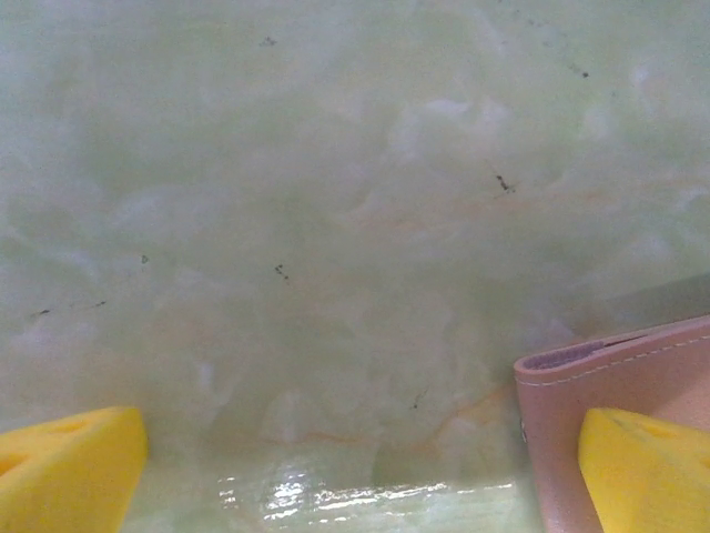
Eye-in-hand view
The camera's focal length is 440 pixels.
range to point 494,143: 10 cm.
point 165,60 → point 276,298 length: 5 cm.
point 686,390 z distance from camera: 10 cm.
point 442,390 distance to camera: 10 cm.
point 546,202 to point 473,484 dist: 7 cm.
